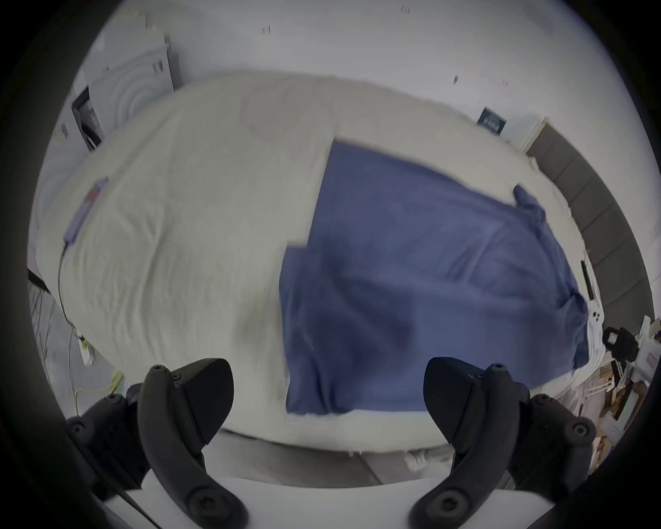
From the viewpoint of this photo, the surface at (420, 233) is 23.2 cm away.
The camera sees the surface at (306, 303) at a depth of 17.1 cm.
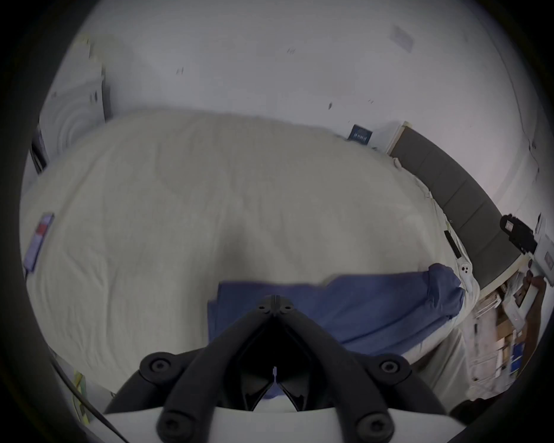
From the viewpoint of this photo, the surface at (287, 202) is 36.7 cm away.
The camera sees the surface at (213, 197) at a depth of 32.1 cm.
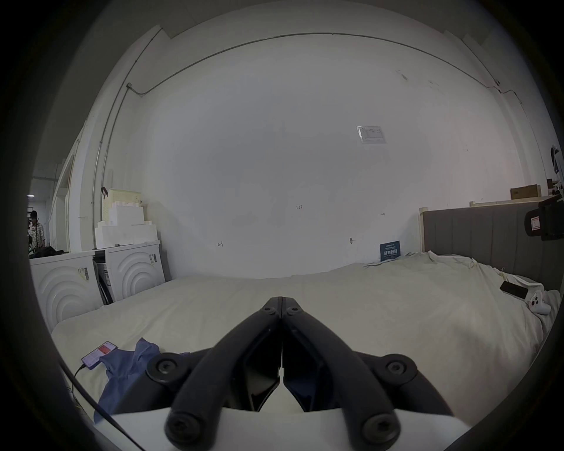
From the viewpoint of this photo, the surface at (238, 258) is 122.6 cm away.
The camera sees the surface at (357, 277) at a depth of 82.7 cm.
